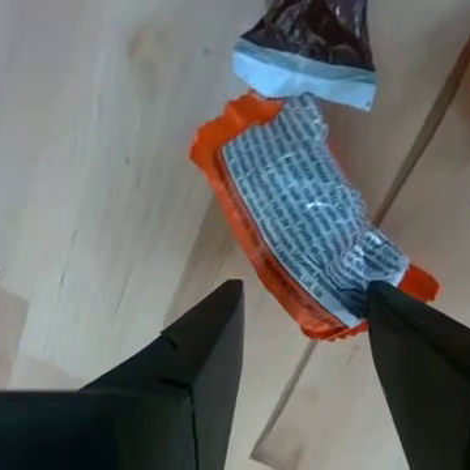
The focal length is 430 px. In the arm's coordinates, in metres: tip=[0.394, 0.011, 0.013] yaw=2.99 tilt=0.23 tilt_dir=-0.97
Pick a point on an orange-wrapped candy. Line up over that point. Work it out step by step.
Orange-wrapped candy: pixel (298, 214)
Where the gripper would land: (315, 304)
Error right in the image ≈ -0.003 m
Error up in the image ≈ 0.025 m
Image right, in the arm's axes = (cos(yaw), sin(yaw)) = (cos(2.99), sin(2.99)) = (-0.989, 0.151)
Image up, in the arm's axes = (-sin(yaw), cos(yaw)) = (-0.151, -0.989)
Move = error right × image right + error up × image up = -0.003 × (-0.989, 0.151) + 0.025 × (-0.151, -0.989) = (-0.001, -0.025) m
New position = tip + move = (0.394, 0.011) + (-0.001, -0.025) = (0.393, -0.014) m
Distance to move = √((-0.001)² + (-0.025)²) = 0.025 m
Lined up before the move (within 0.02 m)? 0.025 ≥ 0.02, so no
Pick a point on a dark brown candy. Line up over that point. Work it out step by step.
Dark brown candy: pixel (310, 38)
Where the gripper would land: (315, 304)
Error right in the image ≈ -0.001 m
Error up in the image ≈ 0.062 m
Image right, in the arm's axes = (cos(yaw), sin(yaw)) = (cos(2.99), sin(2.99)) = (-0.989, 0.151)
Image up, in the arm's axes = (-sin(yaw), cos(yaw)) = (-0.151, -0.989)
Move = error right × image right + error up × image up = -0.001 × (-0.989, 0.151) + 0.062 × (-0.151, -0.989) = (-0.008, -0.061) m
New position = tip + move = (0.394, 0.011) + (-0.008, -0.061) = (0.386, -0.050) m
Distance to move = √((-0.008)² + (-0.061)²) = 0.062 m
Lined up before the move (within 0.02 m)? 0.062 ≥ 0.02, so no
